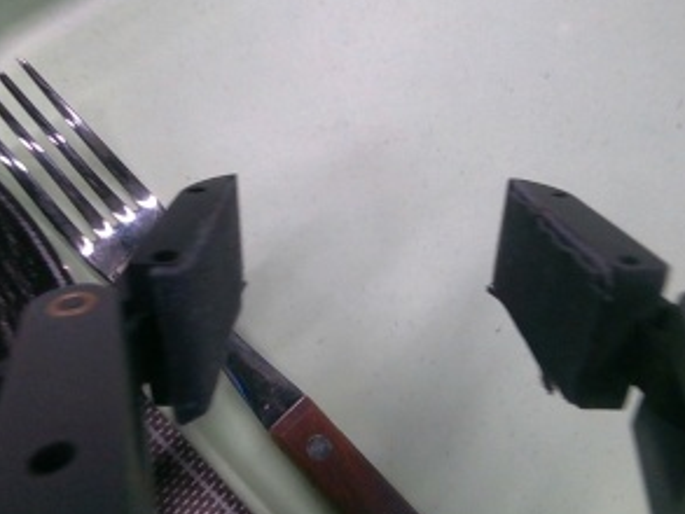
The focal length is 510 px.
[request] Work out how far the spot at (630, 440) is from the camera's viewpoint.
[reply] 15 centimetres
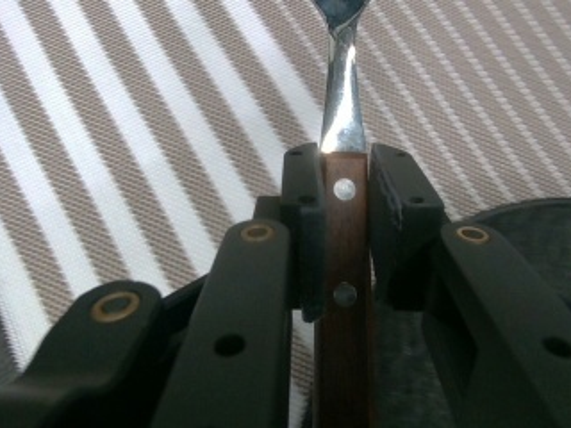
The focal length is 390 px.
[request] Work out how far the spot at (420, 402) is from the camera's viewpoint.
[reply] 13 centimetres
